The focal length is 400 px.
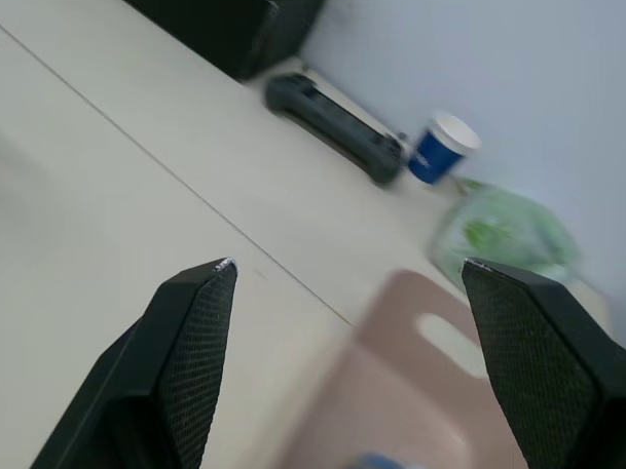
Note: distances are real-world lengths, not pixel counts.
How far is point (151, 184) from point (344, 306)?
7.93 inches

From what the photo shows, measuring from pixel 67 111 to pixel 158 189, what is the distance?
11.4 centimetres

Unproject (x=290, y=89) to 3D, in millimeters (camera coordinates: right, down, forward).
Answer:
(-29, -188, 522)

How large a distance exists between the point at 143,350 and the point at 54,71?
0.43 m

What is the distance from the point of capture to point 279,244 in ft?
1.24

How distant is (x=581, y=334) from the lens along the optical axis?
6.4 centimetres

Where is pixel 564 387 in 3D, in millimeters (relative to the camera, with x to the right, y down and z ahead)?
(40, 24, 63)

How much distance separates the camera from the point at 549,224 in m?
0.52

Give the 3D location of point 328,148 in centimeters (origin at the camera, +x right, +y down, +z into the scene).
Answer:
(2.1, -11.8, 55.2)

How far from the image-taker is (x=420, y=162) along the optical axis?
1.939 ft

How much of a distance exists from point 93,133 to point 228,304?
0.33 meters

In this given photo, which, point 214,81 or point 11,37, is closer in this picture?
point 11,37

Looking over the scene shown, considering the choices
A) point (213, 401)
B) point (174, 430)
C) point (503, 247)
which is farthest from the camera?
point (503, 247)

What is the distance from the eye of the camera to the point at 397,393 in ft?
1.06

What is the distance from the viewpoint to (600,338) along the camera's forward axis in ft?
0.21

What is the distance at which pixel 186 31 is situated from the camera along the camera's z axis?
1.741 feet

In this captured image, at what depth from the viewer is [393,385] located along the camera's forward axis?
0.33 m

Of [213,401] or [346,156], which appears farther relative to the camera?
[346,156]

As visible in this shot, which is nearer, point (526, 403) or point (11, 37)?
point (526, 403)

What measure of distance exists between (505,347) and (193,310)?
63 millimetres

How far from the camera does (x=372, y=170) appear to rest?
541 millimetres

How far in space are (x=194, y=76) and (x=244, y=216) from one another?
0.24 metres

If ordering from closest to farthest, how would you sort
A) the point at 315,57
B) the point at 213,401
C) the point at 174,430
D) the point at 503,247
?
the point at 174,430 < the point at 213,401 < the point at 503,247 < the point at 315,57
